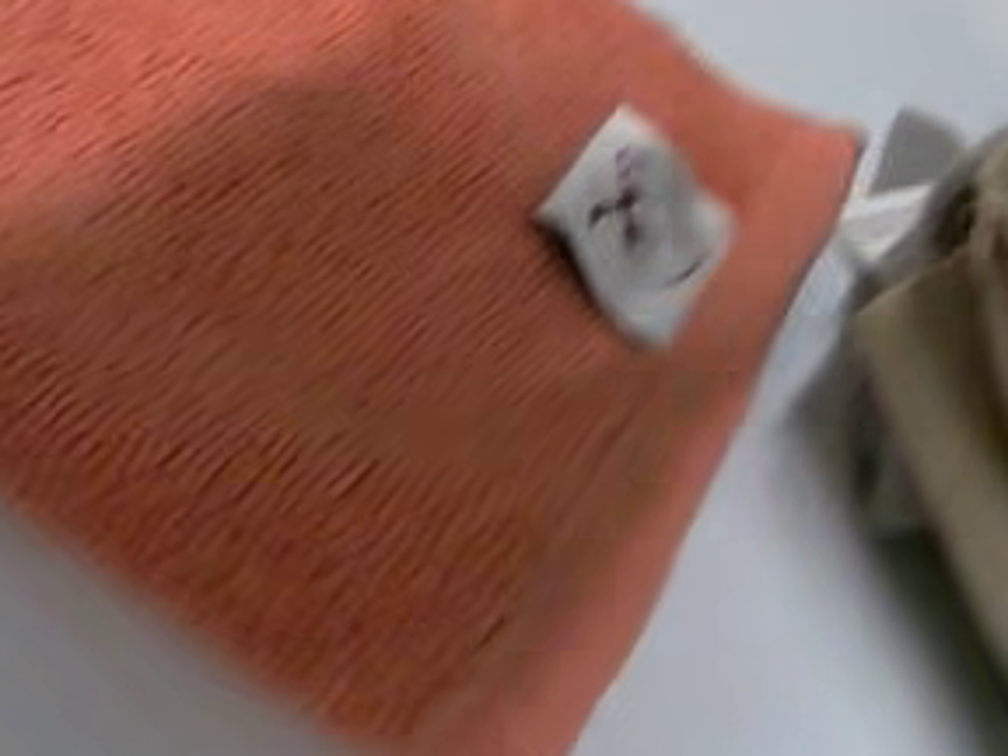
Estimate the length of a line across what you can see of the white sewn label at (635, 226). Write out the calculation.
Real size ~ 3.4 cm
Endpoints: (579, 162), (696, 296)
Apparent size = sqrt((696 - 579)**2 + (296 - 162)**2) = 178 px
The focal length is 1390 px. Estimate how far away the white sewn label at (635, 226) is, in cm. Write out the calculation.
Depth = focal length * real size / apparent size = 1390 * 3.4 / 178 = 26.6 cm
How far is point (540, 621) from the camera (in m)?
0.20
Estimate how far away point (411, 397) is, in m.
0.21
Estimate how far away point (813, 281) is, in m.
0.30
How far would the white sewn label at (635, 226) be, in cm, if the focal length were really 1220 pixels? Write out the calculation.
Depth = focal length * real size / apparent size = 1220 * 3.4 / 178 = 23.3 cm
